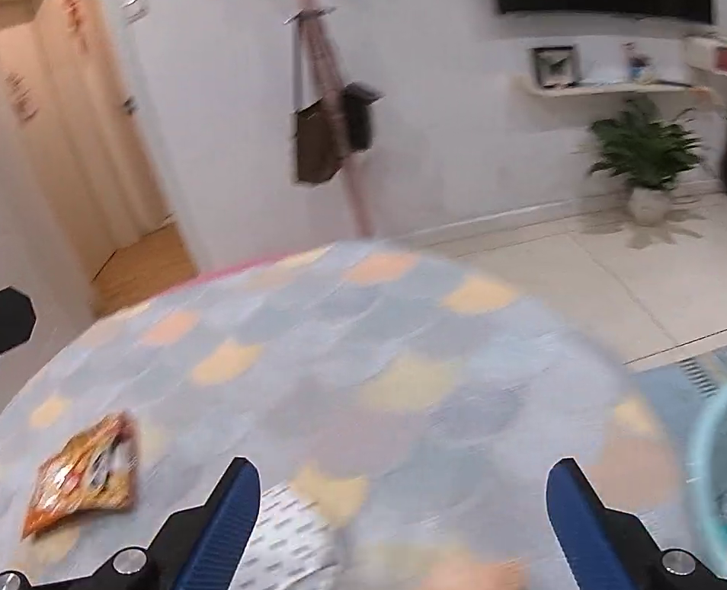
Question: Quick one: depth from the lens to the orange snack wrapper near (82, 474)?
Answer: 0.27 m

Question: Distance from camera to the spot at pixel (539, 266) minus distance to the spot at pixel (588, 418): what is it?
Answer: 1.43 m

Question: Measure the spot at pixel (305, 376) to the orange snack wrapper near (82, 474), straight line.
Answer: 0.18 m

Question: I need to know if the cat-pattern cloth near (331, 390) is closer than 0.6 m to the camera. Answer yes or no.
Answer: Yes

